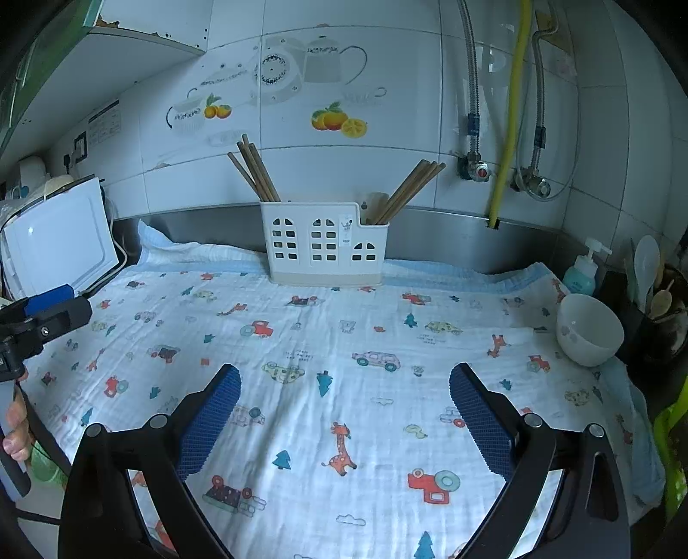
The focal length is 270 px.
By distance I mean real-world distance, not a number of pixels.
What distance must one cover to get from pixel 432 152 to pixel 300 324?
1.205ft

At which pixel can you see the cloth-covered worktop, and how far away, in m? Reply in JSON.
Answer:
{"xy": [430, 387], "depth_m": 0.261}

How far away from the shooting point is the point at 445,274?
1.546 feet

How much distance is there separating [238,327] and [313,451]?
0.202 m

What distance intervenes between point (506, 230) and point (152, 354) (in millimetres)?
632

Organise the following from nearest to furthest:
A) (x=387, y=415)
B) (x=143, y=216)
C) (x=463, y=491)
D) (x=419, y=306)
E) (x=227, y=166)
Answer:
(x=463, y=491)
(x=387, y=415)
(x=419, y=306)
(x=227, y=166)
(x=143, y=216)

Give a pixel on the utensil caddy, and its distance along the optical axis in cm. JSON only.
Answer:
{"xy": [325, 245], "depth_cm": 39.1}

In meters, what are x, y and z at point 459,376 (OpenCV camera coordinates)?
(0.048, 0.035, 0.099)

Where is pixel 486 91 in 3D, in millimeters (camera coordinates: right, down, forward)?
(258, -363, 320)

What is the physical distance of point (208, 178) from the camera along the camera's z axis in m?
0.462

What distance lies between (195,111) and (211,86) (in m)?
0.063

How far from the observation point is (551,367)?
0.262m

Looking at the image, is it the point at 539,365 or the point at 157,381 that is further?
the point at 539,365

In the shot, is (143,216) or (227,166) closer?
(227,166)

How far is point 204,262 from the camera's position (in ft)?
1.623

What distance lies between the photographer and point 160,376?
25.4 cm

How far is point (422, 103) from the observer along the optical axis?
359mm

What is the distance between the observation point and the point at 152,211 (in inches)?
19.85

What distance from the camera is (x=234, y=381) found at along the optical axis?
0.103 m
